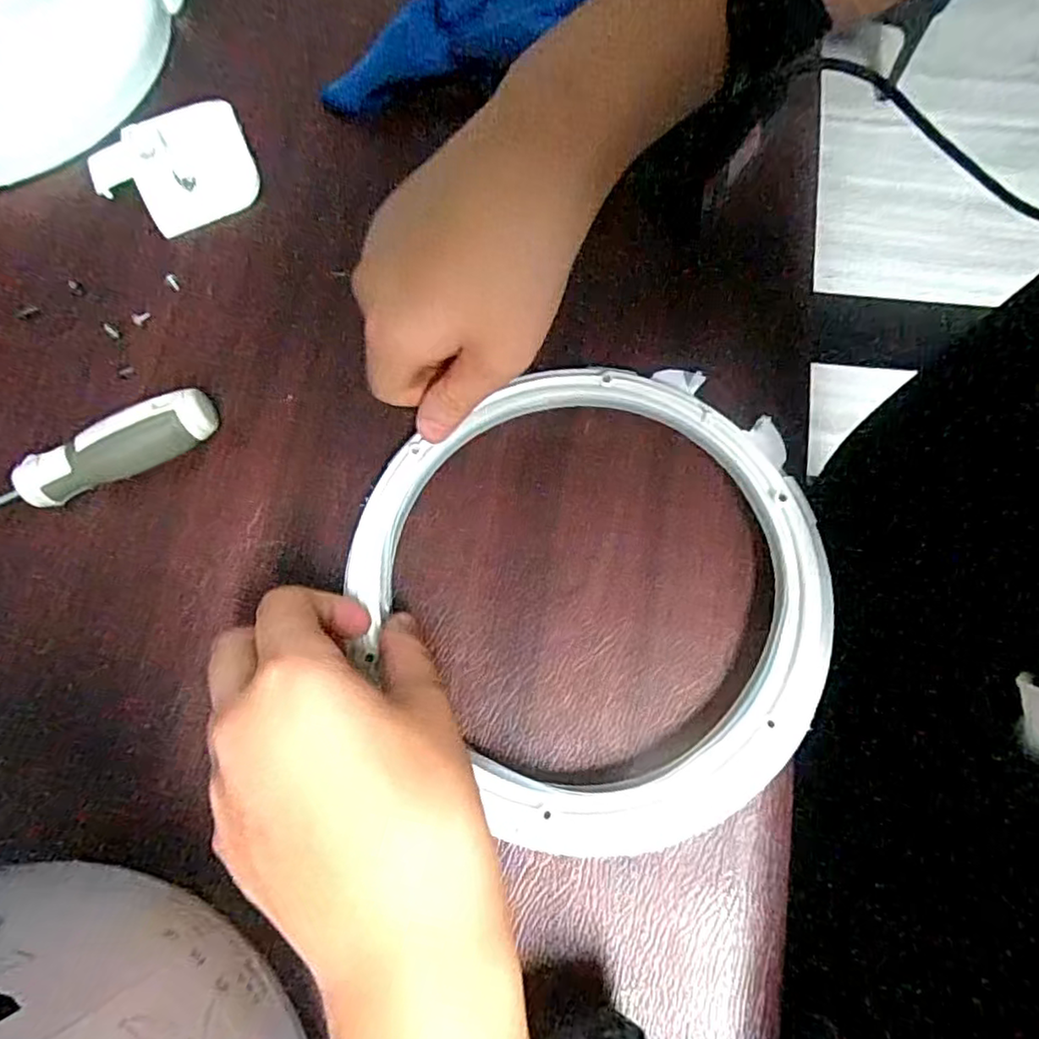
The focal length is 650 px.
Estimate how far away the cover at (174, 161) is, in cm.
34.4
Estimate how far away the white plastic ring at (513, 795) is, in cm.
27.0
